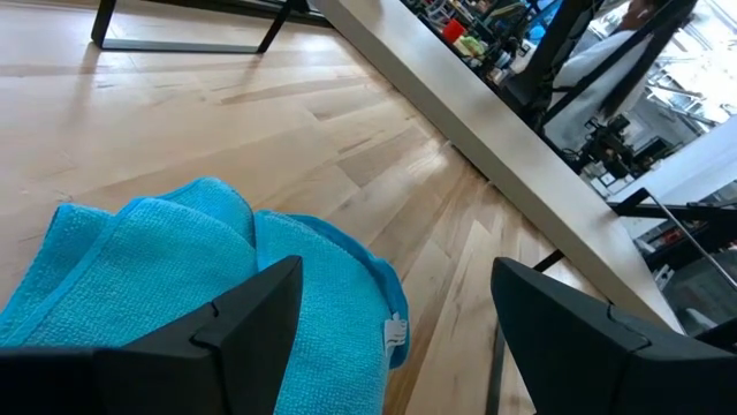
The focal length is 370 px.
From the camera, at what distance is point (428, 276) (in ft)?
1.22

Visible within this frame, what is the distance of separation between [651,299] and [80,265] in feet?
0.98

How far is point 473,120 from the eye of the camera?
0.23m

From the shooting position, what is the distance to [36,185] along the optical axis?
7.40 inches

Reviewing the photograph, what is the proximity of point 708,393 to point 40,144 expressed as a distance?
10.99 inches

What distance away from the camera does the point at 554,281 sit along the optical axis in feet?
0.29

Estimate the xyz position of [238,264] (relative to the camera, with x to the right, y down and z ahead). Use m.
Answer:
(-0.073, 0.029, 0.205)

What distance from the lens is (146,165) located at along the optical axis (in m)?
0.24

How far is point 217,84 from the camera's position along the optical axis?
35.7cm

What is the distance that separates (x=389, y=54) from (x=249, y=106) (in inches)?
8.09

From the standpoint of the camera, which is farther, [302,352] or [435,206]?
[435,206]

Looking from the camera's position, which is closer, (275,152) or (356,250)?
(356,250)

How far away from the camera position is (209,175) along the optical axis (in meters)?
0.27

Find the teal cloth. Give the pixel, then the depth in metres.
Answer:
(151, 265), 0.184 metres

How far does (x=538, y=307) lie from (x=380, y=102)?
0.58 metres

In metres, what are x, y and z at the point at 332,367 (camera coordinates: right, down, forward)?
(-0.019, 0.076, 0.182)

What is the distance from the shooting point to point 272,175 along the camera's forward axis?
0.32 m

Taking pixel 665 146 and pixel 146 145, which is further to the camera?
pixel 665 146
